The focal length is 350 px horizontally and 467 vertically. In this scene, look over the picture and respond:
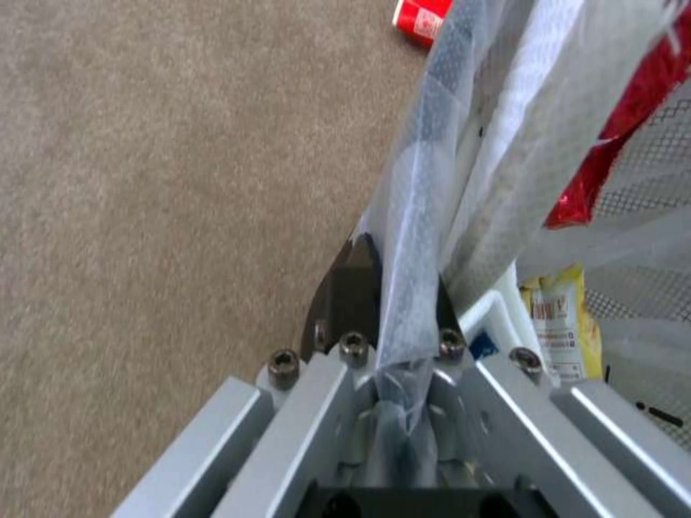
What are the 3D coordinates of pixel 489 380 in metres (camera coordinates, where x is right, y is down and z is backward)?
(0.034, 0.021, -0.082)

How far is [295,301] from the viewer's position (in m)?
0.362

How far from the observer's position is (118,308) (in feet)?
1.039

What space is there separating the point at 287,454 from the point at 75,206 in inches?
14.69

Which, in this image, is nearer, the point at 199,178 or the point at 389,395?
the point at 389,395

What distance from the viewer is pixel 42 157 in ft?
1.129

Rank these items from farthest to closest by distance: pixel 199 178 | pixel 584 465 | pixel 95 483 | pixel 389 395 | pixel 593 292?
pixel 199 178 > pixel 95 483 > pixel 593 292 > pixel 389 395 > pixel 584 465

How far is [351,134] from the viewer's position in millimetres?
448

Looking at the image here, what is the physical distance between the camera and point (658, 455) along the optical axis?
0.211 ft

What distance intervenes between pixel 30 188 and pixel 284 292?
25.2cm

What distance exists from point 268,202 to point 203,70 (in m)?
0.155

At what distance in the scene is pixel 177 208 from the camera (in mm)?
360

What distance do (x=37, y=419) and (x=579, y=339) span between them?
391 millimetres

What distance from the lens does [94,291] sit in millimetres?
316

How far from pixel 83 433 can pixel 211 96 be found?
11.37 inches

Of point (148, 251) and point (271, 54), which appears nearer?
point (148, 251)

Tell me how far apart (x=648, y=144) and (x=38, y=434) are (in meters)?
0.424

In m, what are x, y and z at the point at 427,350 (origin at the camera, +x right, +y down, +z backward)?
(0.023, 0.019, -0.098)

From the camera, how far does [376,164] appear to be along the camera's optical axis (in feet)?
1.453

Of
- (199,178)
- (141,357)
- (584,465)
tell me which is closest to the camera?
(584,465)

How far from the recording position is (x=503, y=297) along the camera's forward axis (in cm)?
15.1

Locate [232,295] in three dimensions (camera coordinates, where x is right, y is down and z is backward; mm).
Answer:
(-110, 25, -347)

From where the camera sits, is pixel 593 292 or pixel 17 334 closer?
pixel 593 292
